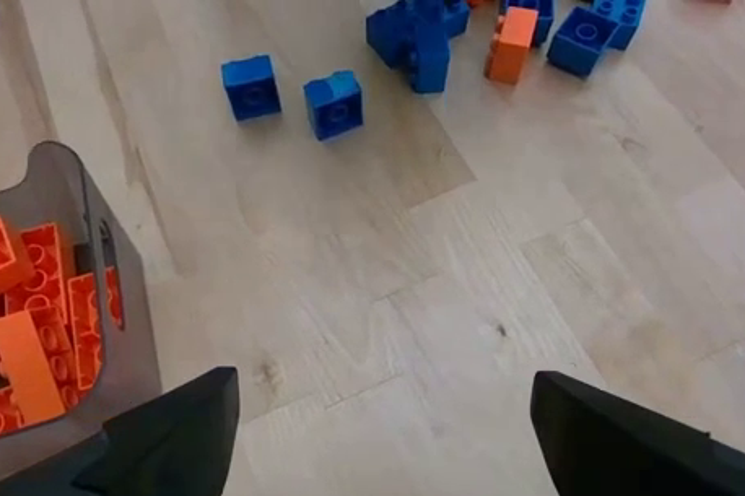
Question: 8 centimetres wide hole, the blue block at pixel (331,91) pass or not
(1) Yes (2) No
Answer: (1) Yes

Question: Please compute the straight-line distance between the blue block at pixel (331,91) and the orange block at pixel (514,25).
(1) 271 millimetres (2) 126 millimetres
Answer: (2) 126 millimetres

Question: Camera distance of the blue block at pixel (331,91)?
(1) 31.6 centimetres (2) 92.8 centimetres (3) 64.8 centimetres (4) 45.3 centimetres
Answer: (1) 31.6 centimetres

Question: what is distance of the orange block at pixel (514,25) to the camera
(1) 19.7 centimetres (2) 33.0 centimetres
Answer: (2) 33.0 centimetres

